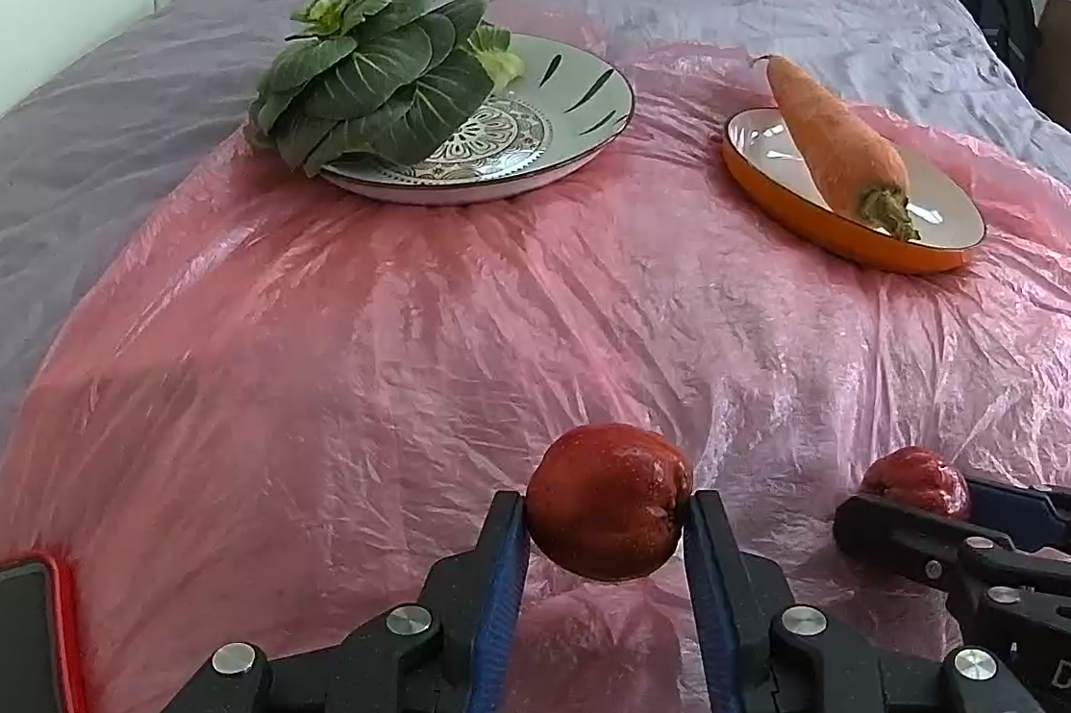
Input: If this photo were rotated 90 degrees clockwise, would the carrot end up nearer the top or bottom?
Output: bottom
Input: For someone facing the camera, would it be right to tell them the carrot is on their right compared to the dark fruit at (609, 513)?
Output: no
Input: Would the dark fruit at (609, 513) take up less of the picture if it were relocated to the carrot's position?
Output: yes
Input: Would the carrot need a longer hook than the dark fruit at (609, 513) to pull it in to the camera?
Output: yes
